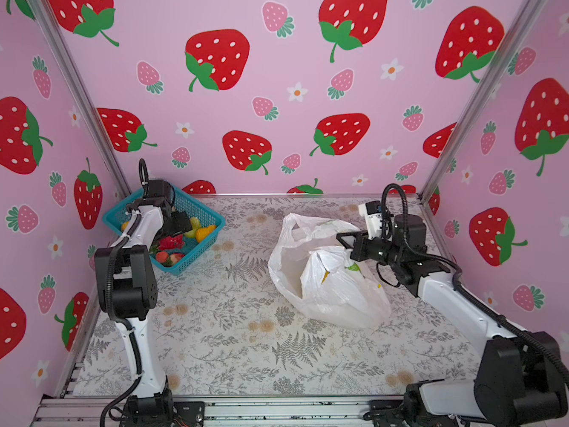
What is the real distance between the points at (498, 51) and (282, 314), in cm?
95.4
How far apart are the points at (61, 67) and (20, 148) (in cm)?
28.7
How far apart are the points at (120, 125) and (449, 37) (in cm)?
101.0
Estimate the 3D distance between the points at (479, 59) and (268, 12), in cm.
61.6
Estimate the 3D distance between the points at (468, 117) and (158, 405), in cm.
118.5
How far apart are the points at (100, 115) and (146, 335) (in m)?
0.757
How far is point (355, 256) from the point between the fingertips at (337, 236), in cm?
10.7
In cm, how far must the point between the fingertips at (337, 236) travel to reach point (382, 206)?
15.8
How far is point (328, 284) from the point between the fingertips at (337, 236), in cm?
17.1
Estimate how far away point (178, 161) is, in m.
1.158
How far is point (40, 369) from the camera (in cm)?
77.7
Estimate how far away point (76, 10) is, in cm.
78.5
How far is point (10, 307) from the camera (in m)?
0.680
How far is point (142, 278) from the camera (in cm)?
57.5
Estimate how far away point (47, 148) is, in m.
0.801
